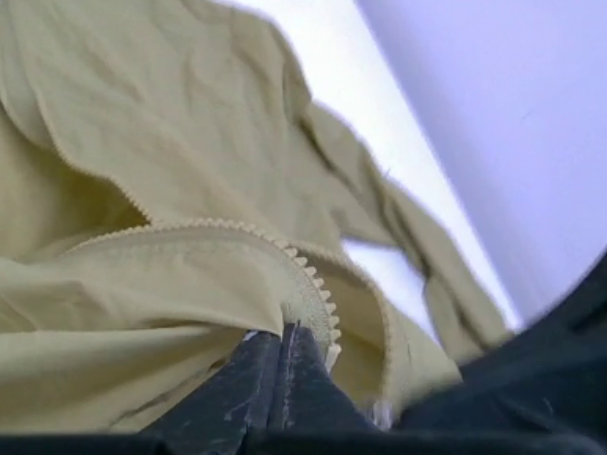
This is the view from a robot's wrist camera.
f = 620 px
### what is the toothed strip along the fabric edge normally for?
fastening the garment closed

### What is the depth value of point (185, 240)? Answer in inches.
6.4

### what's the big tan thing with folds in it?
a jacket or similar garment

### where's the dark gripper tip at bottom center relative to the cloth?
It's right up against the toothed edge of the cloth.

